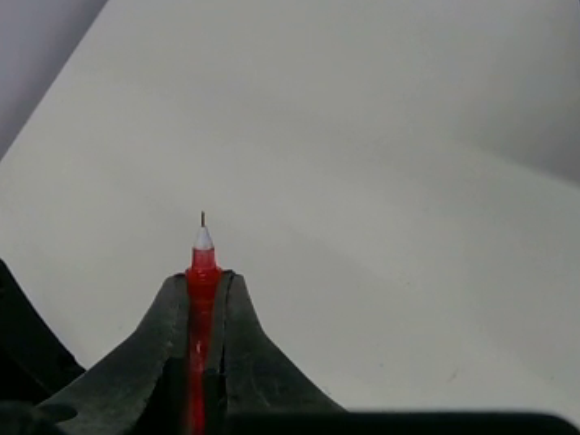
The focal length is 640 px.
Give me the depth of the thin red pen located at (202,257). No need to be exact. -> Looks like 15 cm.
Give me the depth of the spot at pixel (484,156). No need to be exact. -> Looks like 37 cm.
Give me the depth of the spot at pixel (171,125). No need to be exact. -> Looks like 50 cm.
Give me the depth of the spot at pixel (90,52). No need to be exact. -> Looks like 60 cm.
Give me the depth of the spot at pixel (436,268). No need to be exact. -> Looks like 36 cm.
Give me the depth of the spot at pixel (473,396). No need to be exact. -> Looks like 32 cm.
